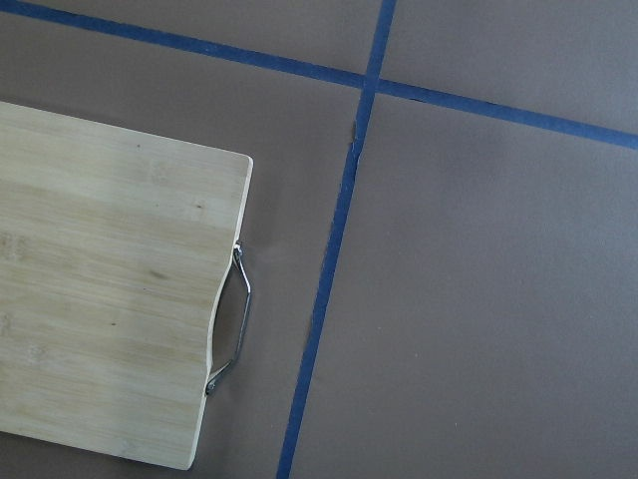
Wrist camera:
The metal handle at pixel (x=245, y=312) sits 354 millimetres from the camera.
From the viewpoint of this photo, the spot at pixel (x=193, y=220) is 340 millimetres away.
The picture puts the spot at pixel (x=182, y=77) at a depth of 347 millimetres.
